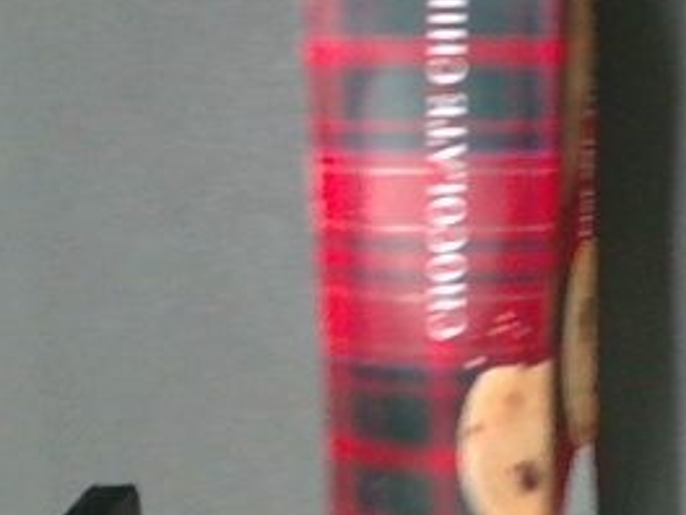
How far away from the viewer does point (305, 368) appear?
0.26m

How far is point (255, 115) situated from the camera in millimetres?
244

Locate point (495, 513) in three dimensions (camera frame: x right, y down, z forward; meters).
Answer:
(0.025, 0.041, 0.166)

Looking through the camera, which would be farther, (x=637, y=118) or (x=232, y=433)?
(x=232, y=433)

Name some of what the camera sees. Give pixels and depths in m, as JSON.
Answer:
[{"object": "red cookie box", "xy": [453, 227], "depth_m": 0.155}]

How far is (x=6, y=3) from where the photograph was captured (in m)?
0.25

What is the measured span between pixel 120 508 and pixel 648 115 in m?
0.14

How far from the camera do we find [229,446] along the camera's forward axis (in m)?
0.27

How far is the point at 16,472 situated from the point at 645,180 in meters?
0.18

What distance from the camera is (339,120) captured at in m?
0.16

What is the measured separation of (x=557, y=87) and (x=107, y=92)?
0.14 meters

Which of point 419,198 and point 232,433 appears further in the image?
point 232,433

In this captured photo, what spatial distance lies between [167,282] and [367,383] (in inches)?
4.19

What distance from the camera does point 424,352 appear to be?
16.0 centimetres

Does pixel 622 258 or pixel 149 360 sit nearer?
pixel 622 258

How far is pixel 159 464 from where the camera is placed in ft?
0.89

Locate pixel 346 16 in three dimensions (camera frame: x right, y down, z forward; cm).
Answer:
(0.1, -3.7, 15.3)

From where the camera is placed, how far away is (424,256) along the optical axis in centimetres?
15.6
